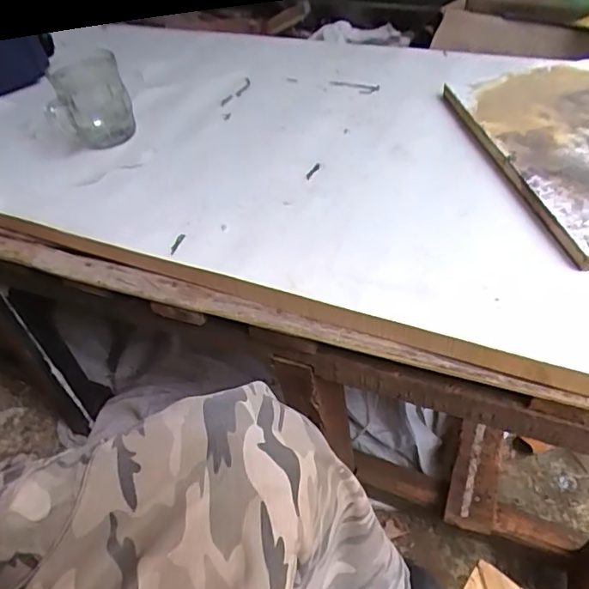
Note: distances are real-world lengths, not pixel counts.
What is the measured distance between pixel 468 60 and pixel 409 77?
0.274 ft

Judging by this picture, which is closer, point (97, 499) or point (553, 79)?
point (97, 499)

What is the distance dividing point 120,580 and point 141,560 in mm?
20

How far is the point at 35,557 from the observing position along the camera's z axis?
0.27 metres

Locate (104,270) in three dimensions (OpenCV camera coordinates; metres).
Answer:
(-0.181, -0.023, 0.490)

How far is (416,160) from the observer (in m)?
0.52

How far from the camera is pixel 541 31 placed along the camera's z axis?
0.89 meters

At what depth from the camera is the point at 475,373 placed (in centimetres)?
37.1

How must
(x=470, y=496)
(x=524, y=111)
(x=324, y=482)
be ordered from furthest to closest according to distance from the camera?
(x=470, y=496), (x=524, y=111), (x=324, y=482)

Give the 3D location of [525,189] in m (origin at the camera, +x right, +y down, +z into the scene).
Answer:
(0.205, -0.093, 0.456)

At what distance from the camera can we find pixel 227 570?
25.6cm

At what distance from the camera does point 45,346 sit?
29.10 inches

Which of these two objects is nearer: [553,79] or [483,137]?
[483,137]

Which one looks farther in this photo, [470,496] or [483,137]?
[470,496]

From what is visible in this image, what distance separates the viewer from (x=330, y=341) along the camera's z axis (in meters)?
0.41

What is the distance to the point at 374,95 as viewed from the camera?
2.245ft

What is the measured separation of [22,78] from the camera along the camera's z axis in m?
0.74

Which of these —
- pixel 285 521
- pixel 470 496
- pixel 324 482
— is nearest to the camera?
pixel 285 521

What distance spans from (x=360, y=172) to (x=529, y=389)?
26.6cm

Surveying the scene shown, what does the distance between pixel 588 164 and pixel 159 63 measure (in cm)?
63.6

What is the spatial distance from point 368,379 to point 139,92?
523 mm

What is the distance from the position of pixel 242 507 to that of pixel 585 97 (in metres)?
0.55

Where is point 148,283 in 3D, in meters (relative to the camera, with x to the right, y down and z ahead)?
(-0.133, -0.010, 0.470)
